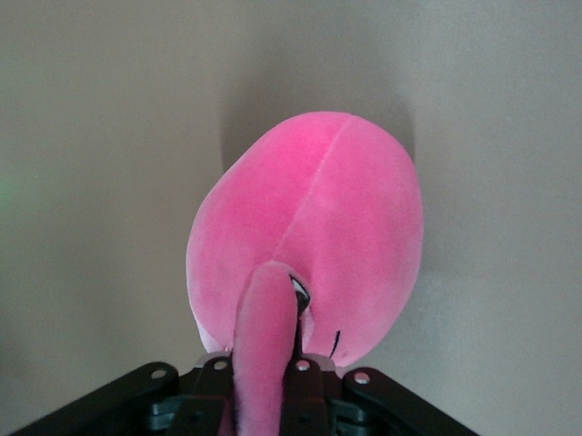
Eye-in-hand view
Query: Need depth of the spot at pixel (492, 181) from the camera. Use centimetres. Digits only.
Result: 23.9
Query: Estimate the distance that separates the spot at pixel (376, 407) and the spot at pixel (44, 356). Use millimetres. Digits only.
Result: 580
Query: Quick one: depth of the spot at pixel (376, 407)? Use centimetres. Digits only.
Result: 9.8
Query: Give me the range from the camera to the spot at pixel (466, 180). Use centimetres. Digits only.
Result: 24.4
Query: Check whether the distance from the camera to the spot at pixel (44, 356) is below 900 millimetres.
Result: Yes
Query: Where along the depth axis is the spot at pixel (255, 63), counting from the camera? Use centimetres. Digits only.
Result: 26.0
